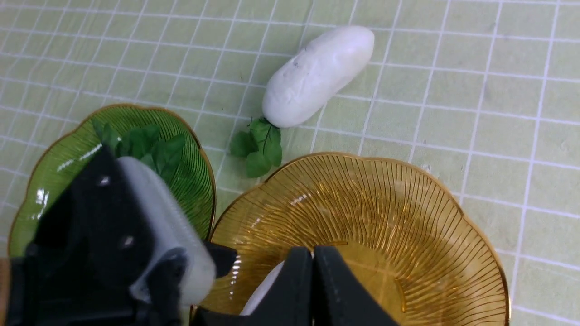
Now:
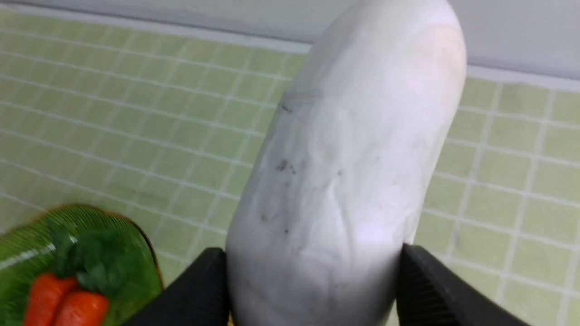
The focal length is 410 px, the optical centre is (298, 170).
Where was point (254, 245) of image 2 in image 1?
moved
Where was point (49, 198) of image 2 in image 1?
[90, 115]
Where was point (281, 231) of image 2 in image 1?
moved
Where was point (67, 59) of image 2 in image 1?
out of view
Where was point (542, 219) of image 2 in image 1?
[568, 59]
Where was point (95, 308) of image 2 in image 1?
hidden
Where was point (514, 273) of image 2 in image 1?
[544, 112]
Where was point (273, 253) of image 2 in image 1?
moved
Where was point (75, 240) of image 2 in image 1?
[119, 138]
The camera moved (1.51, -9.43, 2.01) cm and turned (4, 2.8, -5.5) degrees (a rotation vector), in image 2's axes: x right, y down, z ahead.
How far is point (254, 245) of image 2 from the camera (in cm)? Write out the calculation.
In image 1: it moved, so can't triangulate
Depth by eye ≈ 10.1 cm
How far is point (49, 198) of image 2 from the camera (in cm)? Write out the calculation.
In image 1: (90, 115)
Lens distortion: small
Corrected for the turn = (90, 115) rotated by (-4, -2.8, 5.5) degrees = (71, 122)
Disparity in y = 122 - 198 = -76 px
Pixels from centre = 122 - 170 = -48 px
Depth = (focal length · move down - pixels from centre · move ahead) / disparity = (410 · (-9.43) - (-48) · 2.01) / (-76) = (-3866.3 - (-96.48)) / (-76) = -3769.82 / (-76) = 49.6 cm
